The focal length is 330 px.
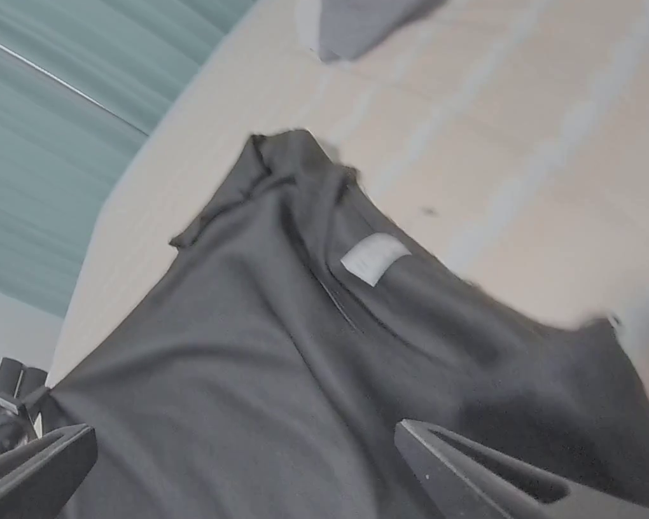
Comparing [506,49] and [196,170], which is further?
[196,170]

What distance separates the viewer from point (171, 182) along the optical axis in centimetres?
54.6

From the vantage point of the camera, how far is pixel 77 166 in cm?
133.4

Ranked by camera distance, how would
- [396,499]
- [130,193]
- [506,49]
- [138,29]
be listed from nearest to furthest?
[396,499]
[506,49]
[130,193]
[138,29]

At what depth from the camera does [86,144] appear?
4.202ft

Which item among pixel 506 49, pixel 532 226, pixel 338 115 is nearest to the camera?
pixel 532 226

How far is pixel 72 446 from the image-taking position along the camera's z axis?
62 millimetres

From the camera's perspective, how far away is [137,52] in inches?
44.00

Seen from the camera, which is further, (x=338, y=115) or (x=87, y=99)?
(x=87, y=99)

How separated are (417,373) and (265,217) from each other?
160 millimetres

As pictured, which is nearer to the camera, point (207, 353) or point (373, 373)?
point (373, 373)

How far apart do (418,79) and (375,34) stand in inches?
3.42

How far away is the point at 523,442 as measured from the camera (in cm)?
10.7

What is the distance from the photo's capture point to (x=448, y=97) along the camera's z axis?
20.6cm

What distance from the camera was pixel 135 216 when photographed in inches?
25.58

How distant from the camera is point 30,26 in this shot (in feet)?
2.76

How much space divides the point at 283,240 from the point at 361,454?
144mm

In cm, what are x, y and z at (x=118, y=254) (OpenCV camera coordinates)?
(-43.5, -1.2, 61.0)

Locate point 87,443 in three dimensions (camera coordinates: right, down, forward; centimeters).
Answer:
(-6.6, 5.5, 7.1)

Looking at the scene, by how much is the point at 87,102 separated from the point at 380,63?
1.53 m

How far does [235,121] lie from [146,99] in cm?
117.0

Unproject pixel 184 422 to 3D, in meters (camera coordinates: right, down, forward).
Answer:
(-0.100, 0.124, 0.215)

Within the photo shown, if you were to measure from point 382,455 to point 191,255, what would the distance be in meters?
0.25
